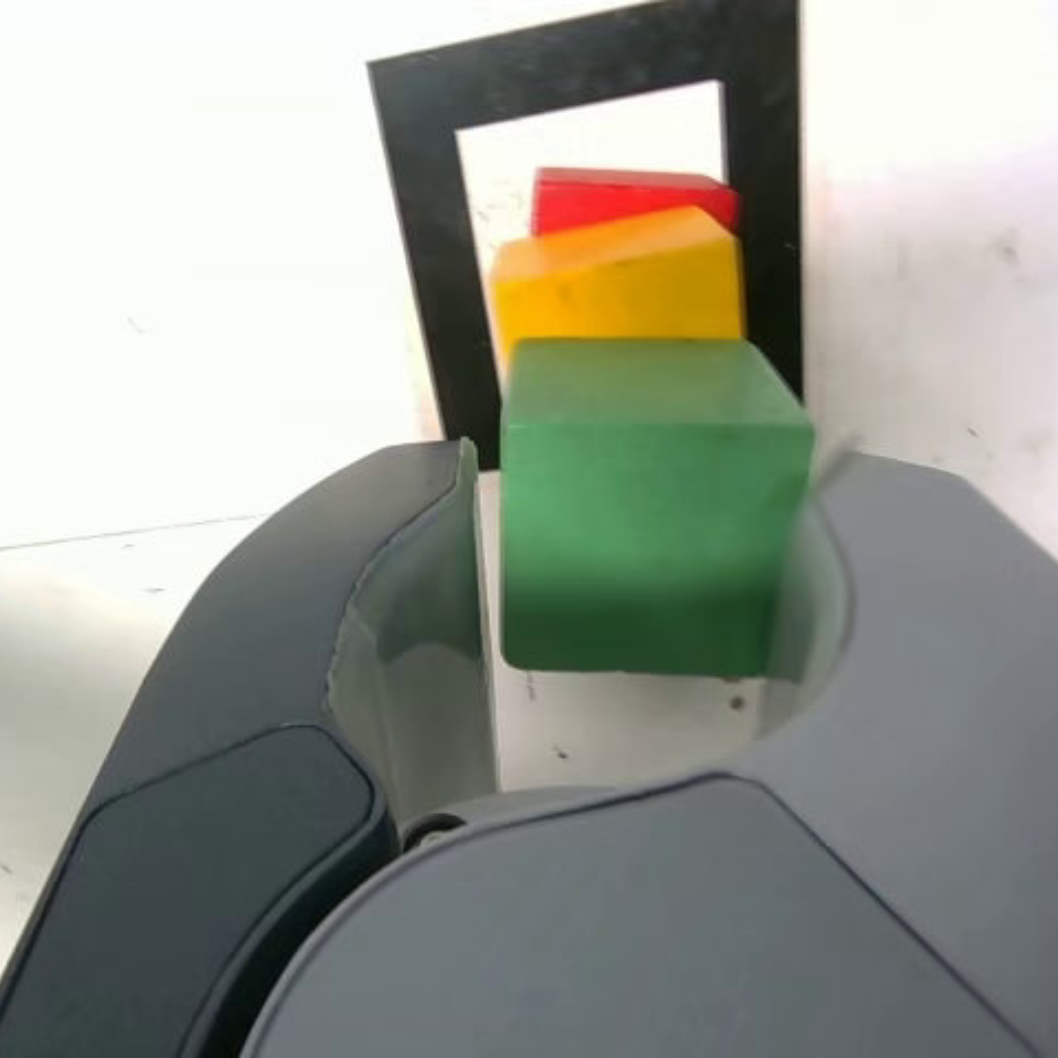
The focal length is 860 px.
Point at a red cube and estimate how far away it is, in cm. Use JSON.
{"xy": [631, 199], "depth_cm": 17.2}
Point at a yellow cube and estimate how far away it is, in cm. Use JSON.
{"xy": [618, 276], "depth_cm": 14.4}
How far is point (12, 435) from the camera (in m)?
0.250
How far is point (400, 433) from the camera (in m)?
0.241
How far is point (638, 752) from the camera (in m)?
0.288
